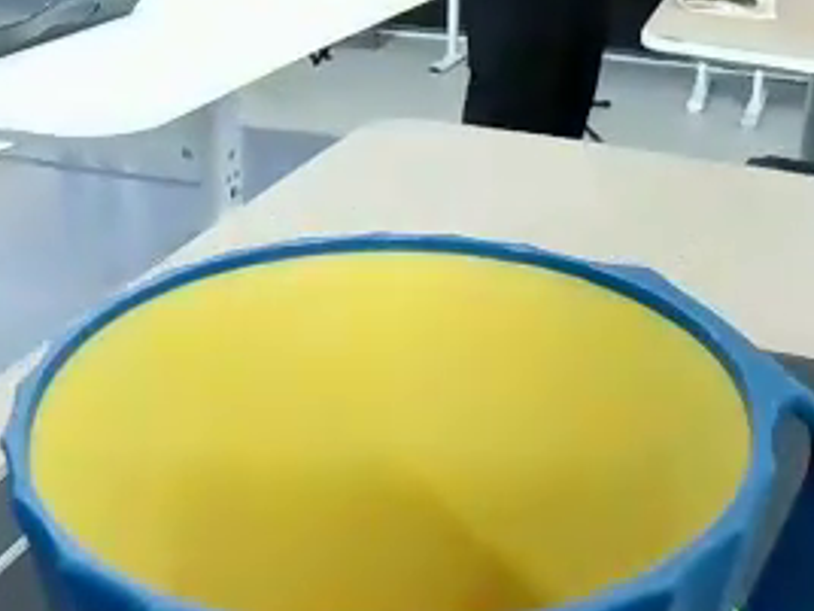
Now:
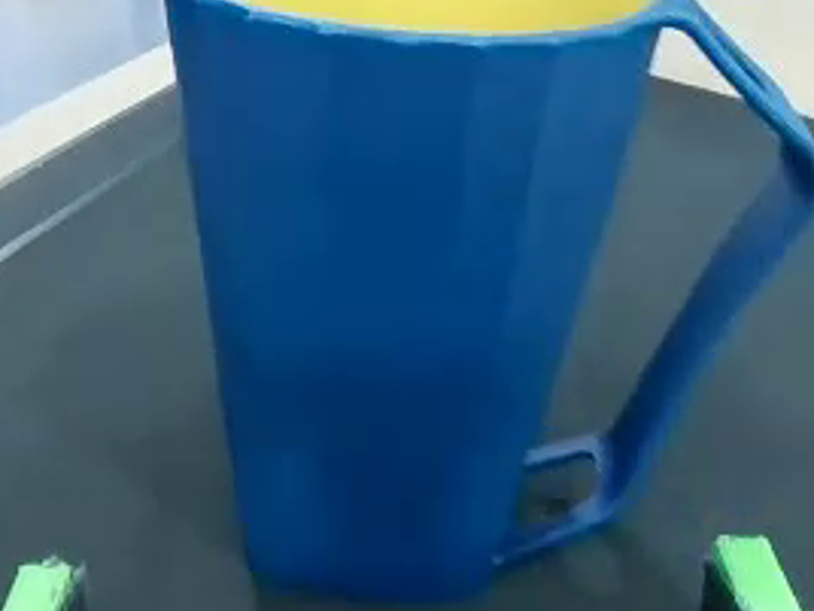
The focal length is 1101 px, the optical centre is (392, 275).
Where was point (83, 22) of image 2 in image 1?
[10, 202]
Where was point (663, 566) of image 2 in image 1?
out of view
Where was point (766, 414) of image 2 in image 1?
out of view
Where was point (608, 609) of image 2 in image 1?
out of view
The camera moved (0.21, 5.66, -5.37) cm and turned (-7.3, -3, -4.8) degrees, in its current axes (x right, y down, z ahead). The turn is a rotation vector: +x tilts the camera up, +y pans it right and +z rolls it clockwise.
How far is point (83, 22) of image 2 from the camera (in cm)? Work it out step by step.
Same point in image 1: (10, 202)
Lens distortion: too large to triangulate
Depth by eye ≈ 288.2 cm
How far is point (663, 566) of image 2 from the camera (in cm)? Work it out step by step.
Same point in image 1: out of view, so can't triangulate
Depth by eye ≈ 22.1 cm
